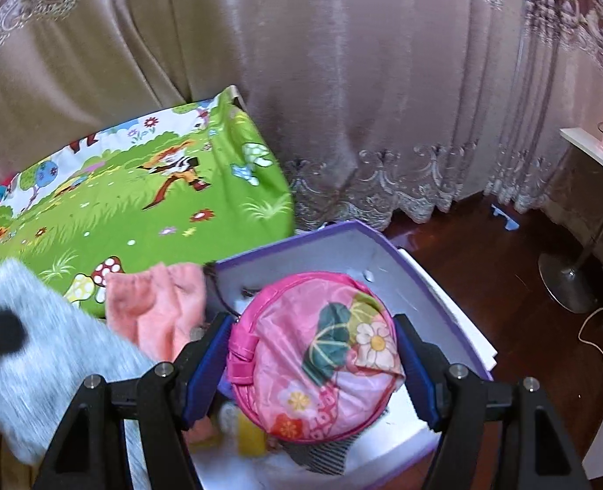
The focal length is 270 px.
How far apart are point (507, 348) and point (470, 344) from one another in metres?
0.860

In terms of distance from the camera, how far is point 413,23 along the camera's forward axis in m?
0.510

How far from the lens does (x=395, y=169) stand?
0.867 meters

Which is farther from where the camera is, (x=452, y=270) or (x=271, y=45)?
(x=452, y=270)

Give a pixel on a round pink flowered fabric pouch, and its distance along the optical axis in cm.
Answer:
[313, 358], 9.5 cm

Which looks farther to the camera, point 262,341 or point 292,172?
point 292,172

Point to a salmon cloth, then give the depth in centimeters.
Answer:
[155,309], 22.5 centimeters

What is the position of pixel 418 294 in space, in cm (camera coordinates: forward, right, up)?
(25.7, 12.0, -5.1)

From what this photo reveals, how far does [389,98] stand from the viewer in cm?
68.4

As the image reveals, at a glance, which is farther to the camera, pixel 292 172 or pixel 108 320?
pixel 292 172

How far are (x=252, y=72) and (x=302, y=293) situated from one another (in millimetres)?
692

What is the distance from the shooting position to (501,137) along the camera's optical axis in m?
1.046

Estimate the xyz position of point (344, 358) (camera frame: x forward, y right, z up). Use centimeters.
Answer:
(9.3, 1.6, -4.2)

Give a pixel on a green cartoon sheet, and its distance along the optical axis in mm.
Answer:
[133,209], 375 mm

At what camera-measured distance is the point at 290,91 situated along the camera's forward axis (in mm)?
627

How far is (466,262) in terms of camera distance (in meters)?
1.046

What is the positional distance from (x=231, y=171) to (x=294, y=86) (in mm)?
378

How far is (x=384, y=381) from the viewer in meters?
0.090

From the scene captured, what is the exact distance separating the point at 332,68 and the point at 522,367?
116.7 cm

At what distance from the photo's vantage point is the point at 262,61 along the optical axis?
56.5cm
